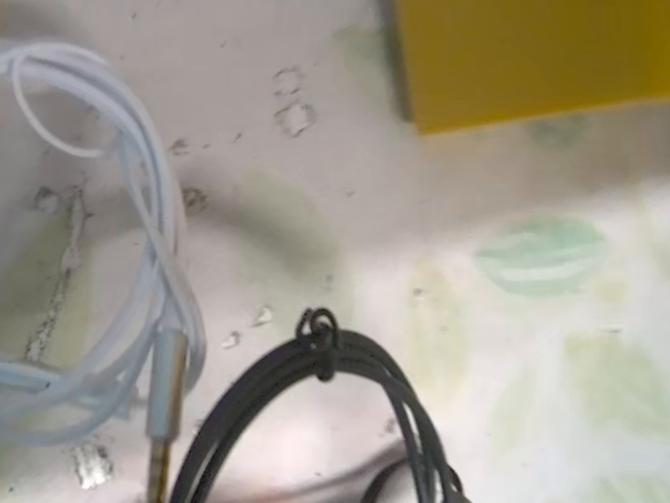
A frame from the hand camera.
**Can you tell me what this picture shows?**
A coiled white cable with a metal-tipped plug, a coiled black cable and part of a yellow object lie on a worn, pale surface with a faded green leaf-like pattern.

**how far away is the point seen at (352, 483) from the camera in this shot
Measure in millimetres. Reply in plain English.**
The estimated depth of the point seen at (352, 483) from the camera is 165 mm.

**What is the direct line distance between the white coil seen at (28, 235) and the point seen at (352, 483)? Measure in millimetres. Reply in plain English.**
In the real scene, the white coil seen at (28, 235) and the point seen at (352, 483) are separated by 99 mm, point to point.

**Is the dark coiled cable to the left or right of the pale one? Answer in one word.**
Right

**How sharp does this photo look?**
Somewhat blurry and soft

